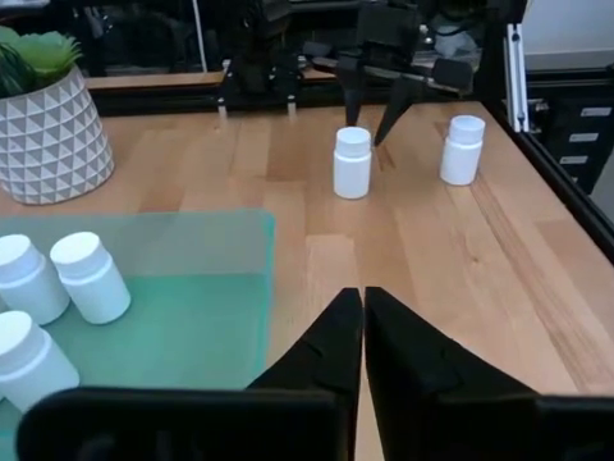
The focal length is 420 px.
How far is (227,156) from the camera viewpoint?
1.793ft

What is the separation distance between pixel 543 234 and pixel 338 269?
210 millimetres

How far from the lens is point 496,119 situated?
605mm

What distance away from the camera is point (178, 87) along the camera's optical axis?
685mm

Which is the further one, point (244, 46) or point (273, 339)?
point (244, 46)

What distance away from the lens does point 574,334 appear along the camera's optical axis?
0.320 m

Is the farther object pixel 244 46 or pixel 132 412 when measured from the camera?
pixel 244 46

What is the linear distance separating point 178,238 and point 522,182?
38.7 cm

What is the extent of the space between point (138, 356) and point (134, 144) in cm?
36.1

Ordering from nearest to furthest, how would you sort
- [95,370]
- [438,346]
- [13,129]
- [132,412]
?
[132,412], [438,346], [95,370], [13,129]

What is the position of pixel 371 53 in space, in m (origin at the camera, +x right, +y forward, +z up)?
(0.069, 0.442, 0.189)

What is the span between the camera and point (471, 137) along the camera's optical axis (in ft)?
1.442

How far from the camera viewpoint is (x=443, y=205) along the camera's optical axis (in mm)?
450

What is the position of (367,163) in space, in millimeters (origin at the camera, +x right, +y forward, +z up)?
(64, 440, 71)

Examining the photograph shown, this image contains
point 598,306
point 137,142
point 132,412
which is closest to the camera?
point 132,412

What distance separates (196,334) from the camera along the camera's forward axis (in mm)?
331

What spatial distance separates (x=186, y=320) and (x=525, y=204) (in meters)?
0.368

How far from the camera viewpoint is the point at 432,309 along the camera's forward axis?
0.344 metres

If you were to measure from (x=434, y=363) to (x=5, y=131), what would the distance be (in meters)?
0.488

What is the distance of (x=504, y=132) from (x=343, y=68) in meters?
0.270

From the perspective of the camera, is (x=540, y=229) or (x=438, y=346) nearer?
(x=438, y=346)

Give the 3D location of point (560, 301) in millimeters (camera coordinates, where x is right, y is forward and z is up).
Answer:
(214, 345, -60)

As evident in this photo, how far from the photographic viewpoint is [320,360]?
0.066 metres
